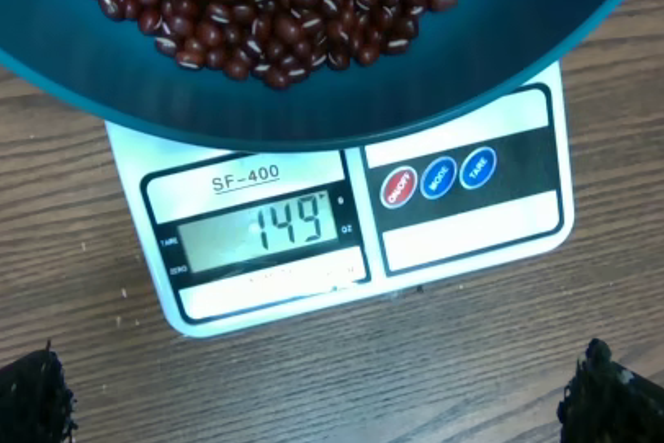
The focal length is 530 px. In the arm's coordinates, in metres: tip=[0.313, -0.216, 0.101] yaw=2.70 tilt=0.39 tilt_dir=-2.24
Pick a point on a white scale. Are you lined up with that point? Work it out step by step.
White scale: at (285, 234)
Going straight down, the gripper lands at: (303, 270)
Gap right in the image ≈ -0.006 m
Gap up in the image ≈ 0.013 m
Image right, in the arm's axes = (cos(yaw), sin(yaw)) = (cos(2.70), sin(2.70)) = (-0.904, 0.427)
Image up, in the arm's axes = (-sin(yaw), cos(yaw)) = (-0.427, -0.904)
Move = gap right × image right + gap up × image up = -0.006 × (-0.904, 0.427) + 0.013 × (-0.427, -0.904) = (0.000, -0.014) m
Goal = tip + move = (0.313, -0.216) + (0.000, -0.014) = (0.313, -0.230) m
Distance to move = √(0.000² + (-0.014)²) = 0.014 m
Lined up (within 0.02 m)? 0.014 < 0.02, so yes
